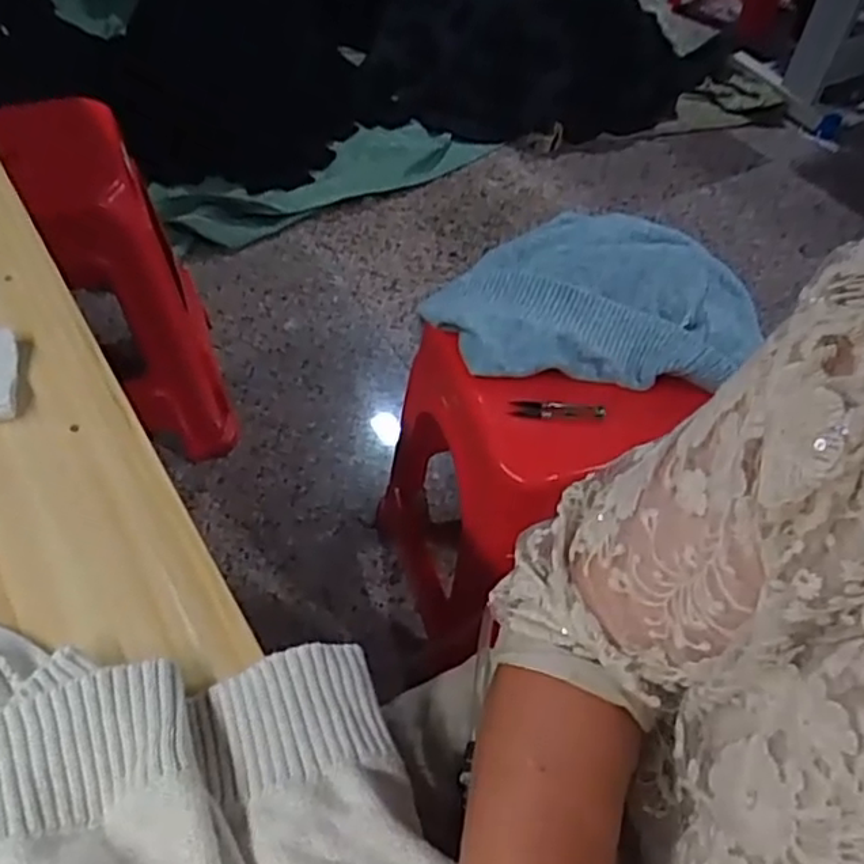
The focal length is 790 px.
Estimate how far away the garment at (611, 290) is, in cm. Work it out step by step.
Endpoints: (418, 305), (762, 334)
Real size: about 39.8 cm
Apparent size = sqrt((762 - 418)^2 + (334 - 305)^2) = 345 px
Depth = focal length * real size / apparent size = 790 * 39.8 / 345 = 91.1 cm
